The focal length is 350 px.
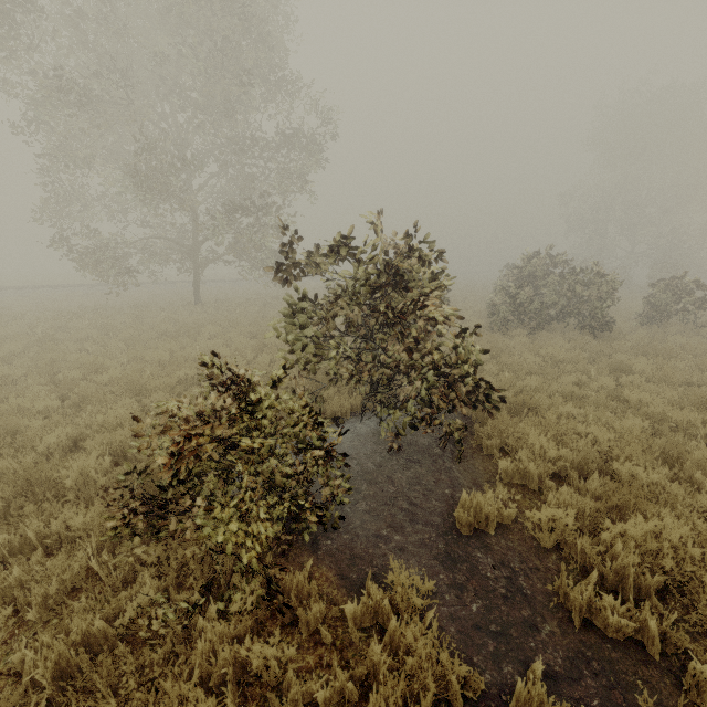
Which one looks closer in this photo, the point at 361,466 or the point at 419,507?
the point at 419,507

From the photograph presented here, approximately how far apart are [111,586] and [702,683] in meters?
5.09

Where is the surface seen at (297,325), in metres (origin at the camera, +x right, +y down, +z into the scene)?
(-0.82, -0.41, 5.20)

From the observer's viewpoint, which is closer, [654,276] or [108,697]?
[108,697]

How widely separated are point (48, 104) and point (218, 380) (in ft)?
53.0

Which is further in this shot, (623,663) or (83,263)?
(83,263)

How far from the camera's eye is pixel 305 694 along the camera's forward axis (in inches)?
103

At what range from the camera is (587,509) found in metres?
4.18

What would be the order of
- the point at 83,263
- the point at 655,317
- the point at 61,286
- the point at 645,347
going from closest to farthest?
the point at 645,347
the point at 655,317
the point at 83,263
the point at 61,286

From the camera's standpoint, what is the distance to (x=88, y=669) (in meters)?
2.57

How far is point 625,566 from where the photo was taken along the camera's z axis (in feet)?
11.5

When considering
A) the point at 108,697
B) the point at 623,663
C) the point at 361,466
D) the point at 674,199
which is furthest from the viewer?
the point at 674,199

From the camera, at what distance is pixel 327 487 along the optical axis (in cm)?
371

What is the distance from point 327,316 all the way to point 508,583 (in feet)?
12.4

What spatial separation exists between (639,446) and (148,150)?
18.1 meters

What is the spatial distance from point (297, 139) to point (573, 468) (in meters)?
17.8

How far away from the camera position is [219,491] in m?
3.43

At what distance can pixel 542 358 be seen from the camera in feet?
35.6

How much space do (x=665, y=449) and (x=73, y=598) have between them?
7759mm

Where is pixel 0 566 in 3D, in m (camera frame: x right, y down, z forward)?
(-3.65, 2.20, 3.65)

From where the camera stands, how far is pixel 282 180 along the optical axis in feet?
58.0

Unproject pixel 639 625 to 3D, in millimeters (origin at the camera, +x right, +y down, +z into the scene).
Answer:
(2352, 2243, 2912)

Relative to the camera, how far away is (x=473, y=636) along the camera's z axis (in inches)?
124
